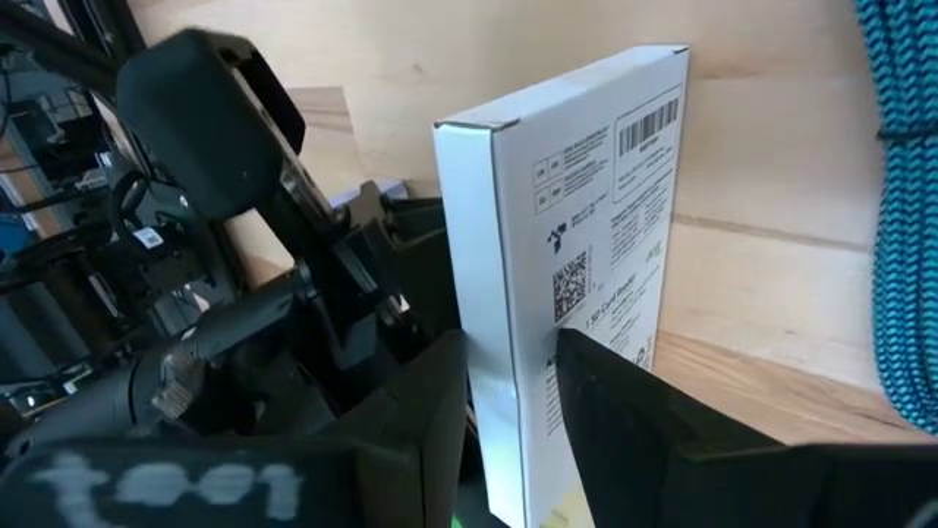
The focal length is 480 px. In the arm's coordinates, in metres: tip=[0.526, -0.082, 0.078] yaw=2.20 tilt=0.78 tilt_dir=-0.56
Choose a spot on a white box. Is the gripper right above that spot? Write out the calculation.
White box: pixel (579, 264)
Going straight down, the gripper lands at: (622, 260)
Gap right in the picture ≈ 0.003 m
Gap up in the picture ≈ 0.016 m
Picture right, in the arm's axes = (cos(yaw), sin(yaw)) = (cos(2.20), sin(2.20)) = (-0.589, 0.808)
Picture up, in the arm's axes = (-sin(yaw), cos(yaw)) = (-0.808, -0.589)
Move = gap right × picture right + gap up × picture up = 0.003 × (-0.589, 0.808) + 0.016 × (-0.808, -0.589) = (-0.015, -0.007) m
Target = tip + move = (0.526, -0.082) + (-0.015, -0.007) = (0.511, -0.089) m
Length of the move = √((-0.015)² + (-0.007)²) = 0.017 m
Lined up (within 0.02 m)? 0.017 < 0.02, so yes
